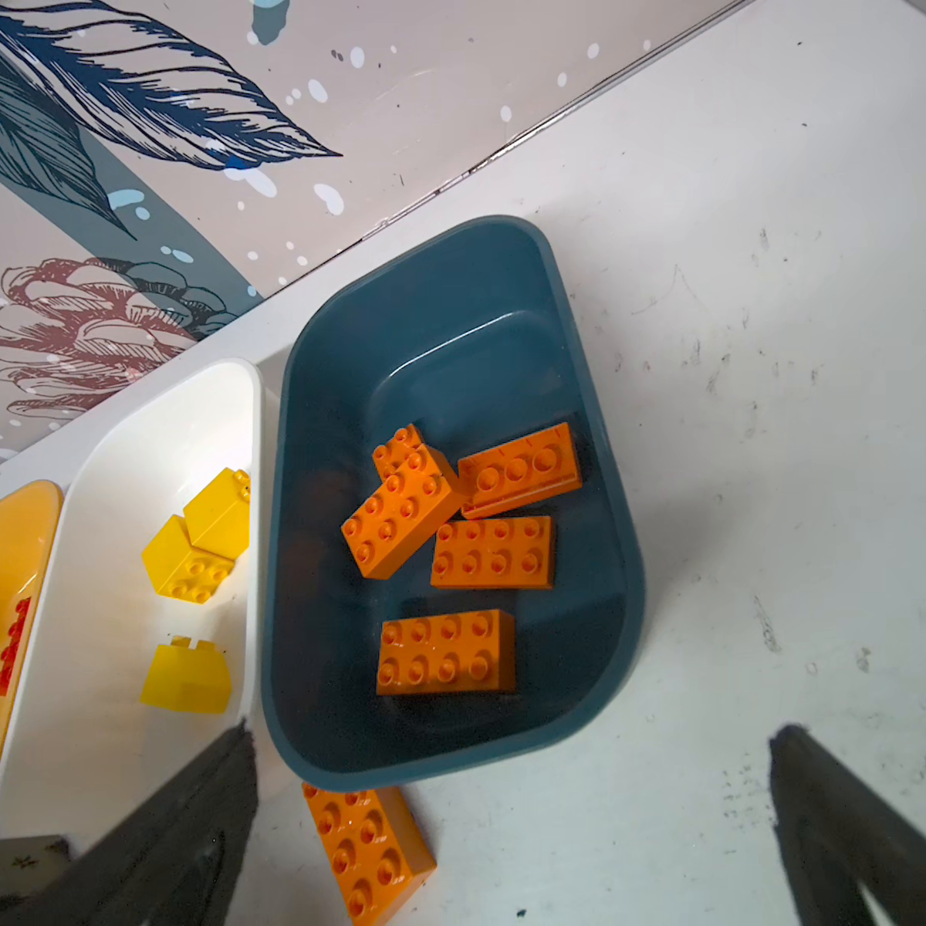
Question: How far in front of the end effector tip, along its axis, is the orange lego in inches?
Answer: 2.5 inches from the fingertips.

Question: For alignment with the orange lego, what lateral step should the arm take in inches?
Answer: Probably 2.4 inches left.

Question: Camera frame question: should the TCP go up or down to point at the orange lego?
Answer: Down.

